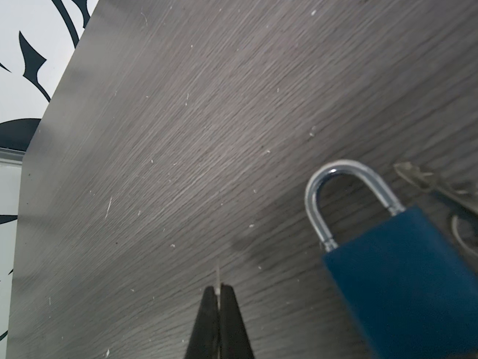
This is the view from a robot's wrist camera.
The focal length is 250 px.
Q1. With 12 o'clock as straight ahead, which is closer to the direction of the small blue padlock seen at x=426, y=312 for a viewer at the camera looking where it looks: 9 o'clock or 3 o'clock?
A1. 3 o'clock

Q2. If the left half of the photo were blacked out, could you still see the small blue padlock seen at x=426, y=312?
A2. yes

